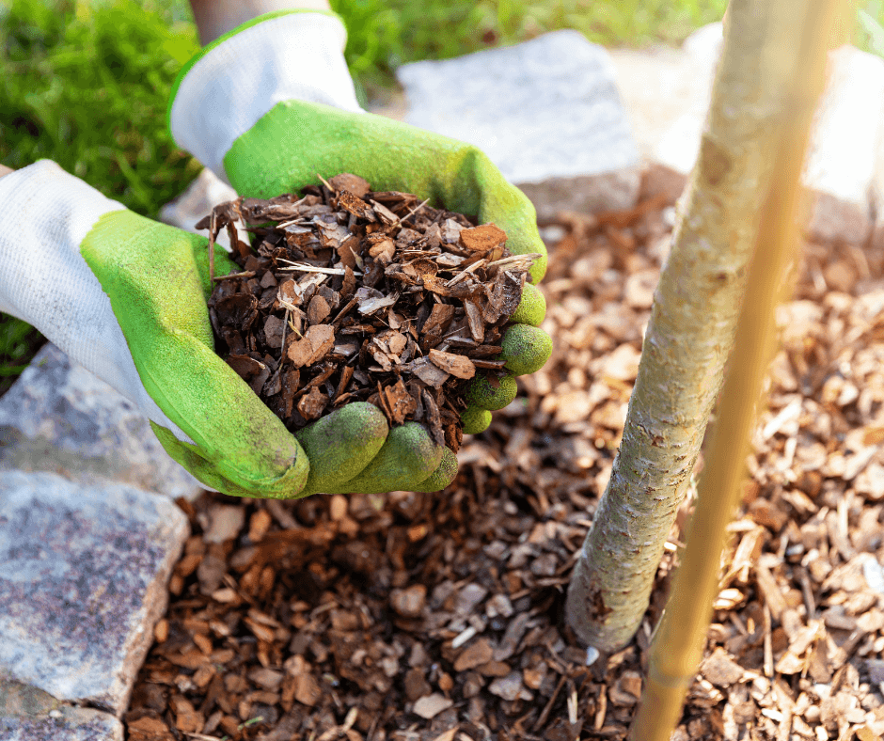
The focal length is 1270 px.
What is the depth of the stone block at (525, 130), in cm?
84.5
